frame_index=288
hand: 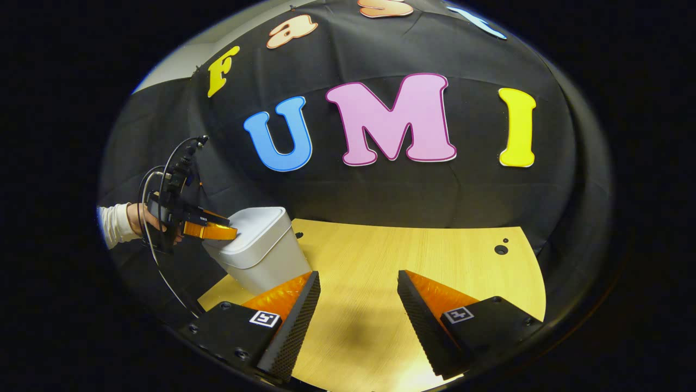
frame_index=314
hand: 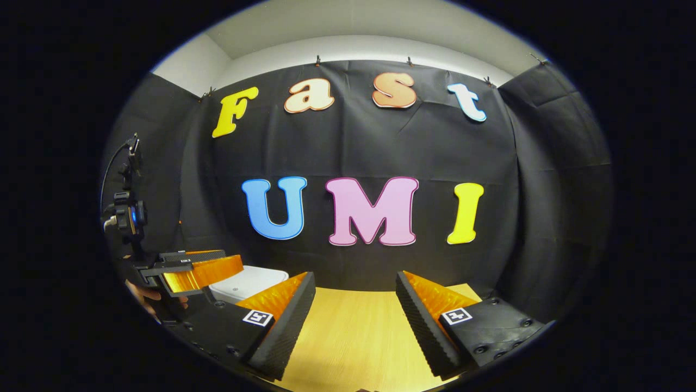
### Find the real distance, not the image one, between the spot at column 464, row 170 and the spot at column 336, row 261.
0.726 meters

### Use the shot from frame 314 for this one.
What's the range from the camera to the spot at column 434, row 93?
0.574 meters

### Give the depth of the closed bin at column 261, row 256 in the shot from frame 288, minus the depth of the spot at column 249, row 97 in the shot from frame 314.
-0.330 meters

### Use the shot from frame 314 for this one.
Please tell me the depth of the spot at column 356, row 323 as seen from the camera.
0.549 meters

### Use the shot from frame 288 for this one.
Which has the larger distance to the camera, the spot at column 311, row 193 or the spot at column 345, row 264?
the spot at column 311, row 193

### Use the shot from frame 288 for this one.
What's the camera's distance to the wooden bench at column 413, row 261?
0.542 meters

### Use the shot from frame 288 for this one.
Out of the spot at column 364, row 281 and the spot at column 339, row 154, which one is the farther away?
the spot at column 339, row 154

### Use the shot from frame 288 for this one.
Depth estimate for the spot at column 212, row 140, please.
0.746 meters

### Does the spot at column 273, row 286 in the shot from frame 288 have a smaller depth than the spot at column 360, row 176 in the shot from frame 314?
yep

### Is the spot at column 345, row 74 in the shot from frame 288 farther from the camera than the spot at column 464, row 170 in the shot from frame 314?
nope

